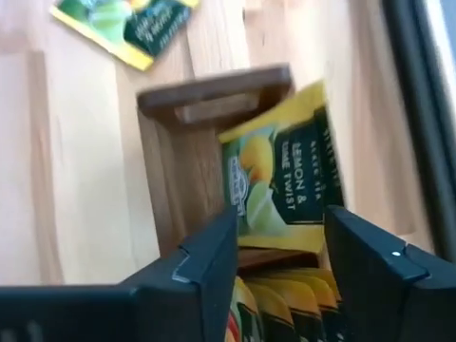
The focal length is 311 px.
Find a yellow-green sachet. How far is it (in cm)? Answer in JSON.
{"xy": [283, 171], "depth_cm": 14.0}
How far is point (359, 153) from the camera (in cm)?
20.0
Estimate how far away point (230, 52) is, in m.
0.206
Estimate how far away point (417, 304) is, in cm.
5.8
